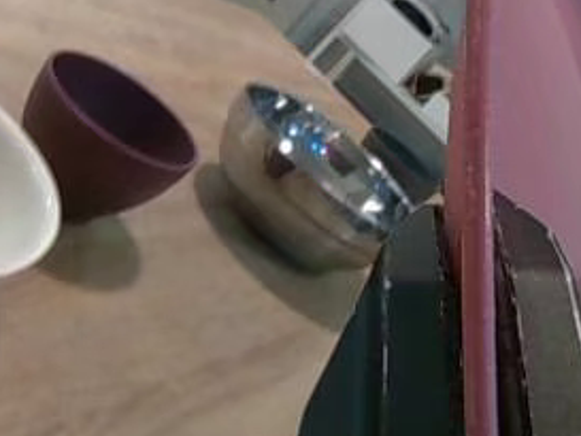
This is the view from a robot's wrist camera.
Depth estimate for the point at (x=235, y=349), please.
approximately 47.6 cm
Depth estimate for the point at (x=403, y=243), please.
approximately 8.8 cm
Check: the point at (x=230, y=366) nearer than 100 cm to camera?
yes
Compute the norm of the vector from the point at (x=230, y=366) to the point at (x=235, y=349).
approximately 1.5 cm
